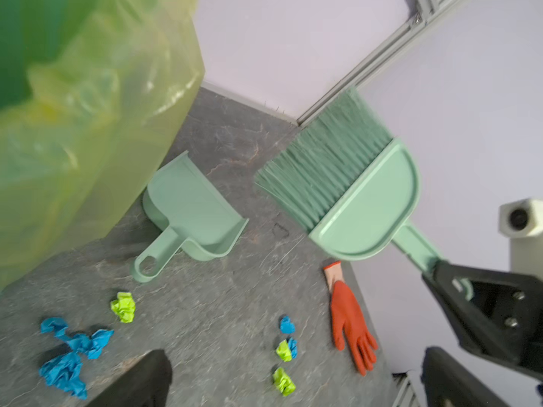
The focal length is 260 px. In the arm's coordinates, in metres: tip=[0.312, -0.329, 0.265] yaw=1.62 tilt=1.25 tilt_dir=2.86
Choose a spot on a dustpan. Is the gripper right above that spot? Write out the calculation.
Dustpan: at (201, 225)
Where the gripper would land: (96, 404)
Gap right in the image ≈ 0.053 m
Gap up in the image ≈ 0.212 m
Image right, in the arm's axes = (cos(yaw), sin(yaw)) = (cos(1.62), sin(1.62)) = (-0.049, 0.999)
Image up, in the arm's axes = (-sin(yaw), cos(yaw)) = (-0.999, -0.049)
Move = gap right * image right + gap up * image up = 0.053 * (-0.049, 0.999) + 0.212 * (-0.999, -0.049) = (-0.214, 0.043) m
Target = tip + move = (0.312, -0.329) + (-0.214, 0.043) = (0.098, -0.286) m
Length of the move = sqrt((-0.214)^2 + 0.043^2) = 0.218 m
Lined up (within 0.02 m)? 0.218 >= 0.02, so no
